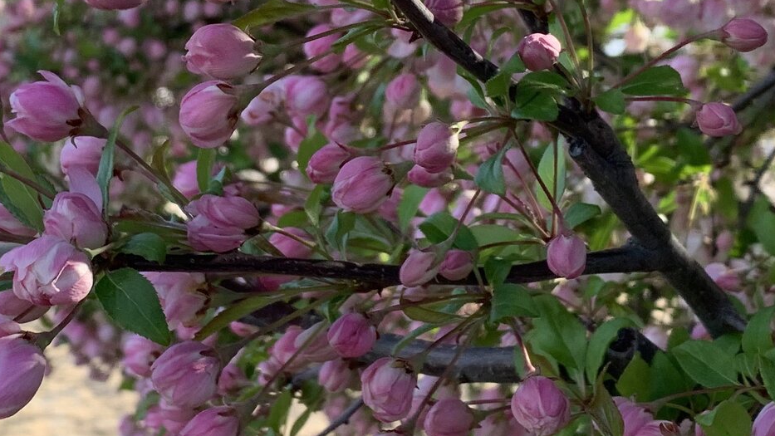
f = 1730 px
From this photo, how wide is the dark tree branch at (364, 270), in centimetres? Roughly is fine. roughly 1 cm
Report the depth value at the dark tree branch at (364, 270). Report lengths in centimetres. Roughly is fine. The camera is 61 cm from the dark tree branch at (364, 270).
